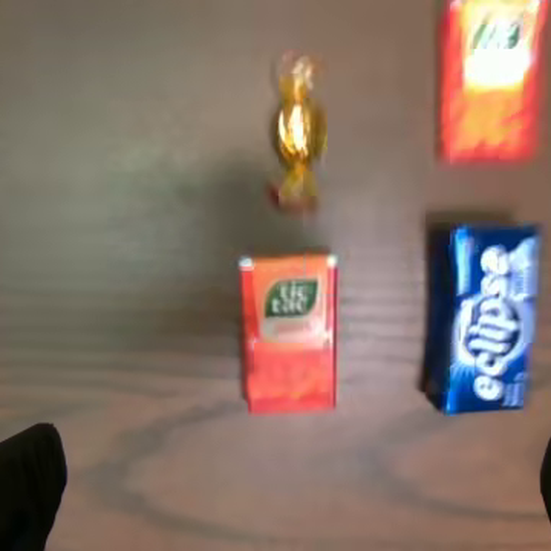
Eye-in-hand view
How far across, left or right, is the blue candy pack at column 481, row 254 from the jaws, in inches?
For the fingers to line up with the blue candy pack at column 481, row 254, the hand should shift 2.5in to the right.
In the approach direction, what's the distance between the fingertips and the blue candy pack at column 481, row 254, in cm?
The forward offset of the blue candy pack at column 481, row 254 from the gripper's fingertips along the tool axis is 10.4cm.
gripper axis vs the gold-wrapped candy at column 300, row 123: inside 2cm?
nope
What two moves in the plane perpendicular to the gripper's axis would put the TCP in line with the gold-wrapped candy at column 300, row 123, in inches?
To line the gripper up with the gold-wrapped candy at column 300, row 123 in its own frame, it should move 0.2in to the left and 1.7in up.
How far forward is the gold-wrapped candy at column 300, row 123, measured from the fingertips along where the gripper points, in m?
The axial distance from the jaws to the gold-wrapped candy at column 300, row 123 is 0.122m.
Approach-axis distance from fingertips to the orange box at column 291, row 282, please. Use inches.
The remaining forward travel before the fingers are even with the orange box at column 291, row 282 is 3.8in.
